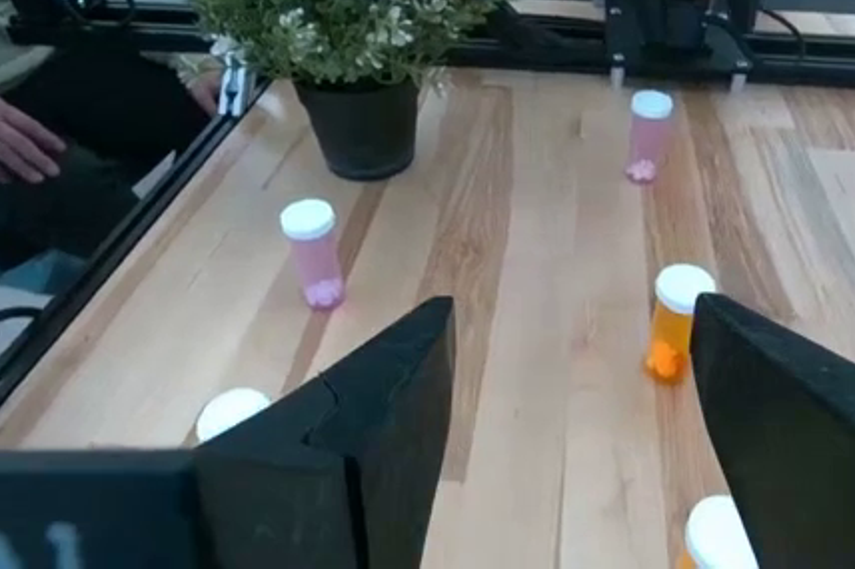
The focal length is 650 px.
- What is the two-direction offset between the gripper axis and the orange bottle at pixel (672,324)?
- 61 mm right / 100 mm down
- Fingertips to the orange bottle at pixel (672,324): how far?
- Approx. 208 mm
